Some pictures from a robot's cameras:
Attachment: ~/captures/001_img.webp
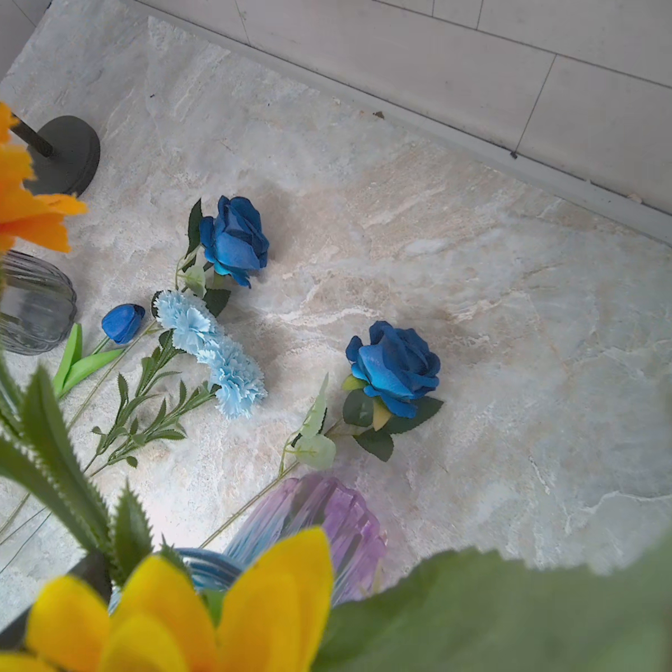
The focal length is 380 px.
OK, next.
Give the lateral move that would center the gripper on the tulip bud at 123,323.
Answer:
Left by 0.178 m.
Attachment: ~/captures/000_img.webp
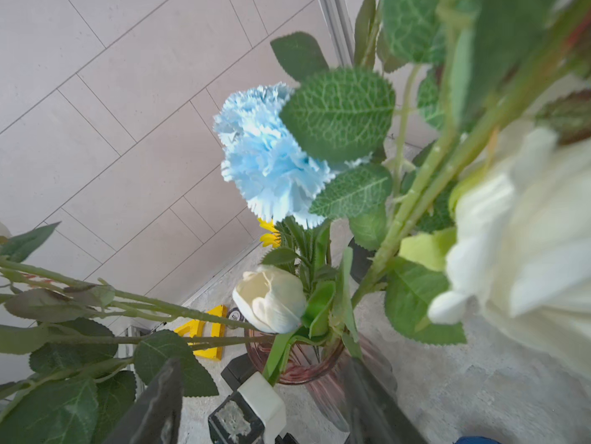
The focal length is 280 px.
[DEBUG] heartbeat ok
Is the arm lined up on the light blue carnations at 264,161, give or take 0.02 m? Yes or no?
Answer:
No.
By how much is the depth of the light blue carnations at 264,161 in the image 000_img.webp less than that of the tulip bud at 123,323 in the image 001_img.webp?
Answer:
0.279 m.
